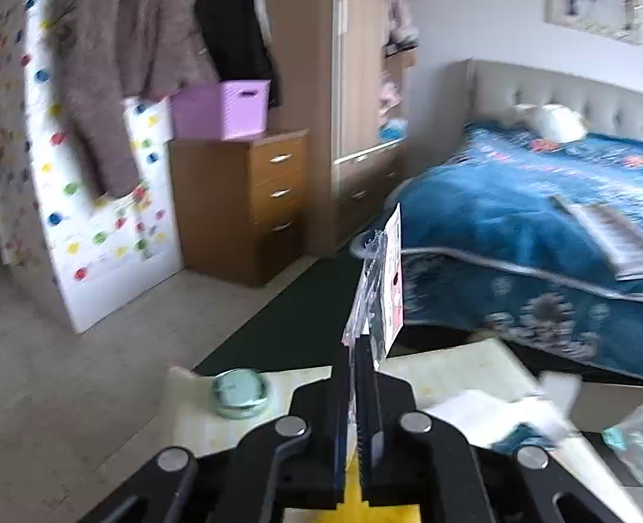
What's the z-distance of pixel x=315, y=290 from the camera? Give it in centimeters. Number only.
146.5
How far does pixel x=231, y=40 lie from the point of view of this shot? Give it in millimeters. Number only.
1341
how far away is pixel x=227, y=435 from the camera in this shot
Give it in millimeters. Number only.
358
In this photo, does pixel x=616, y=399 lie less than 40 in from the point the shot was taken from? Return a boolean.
true
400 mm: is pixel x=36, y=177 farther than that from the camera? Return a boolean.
true
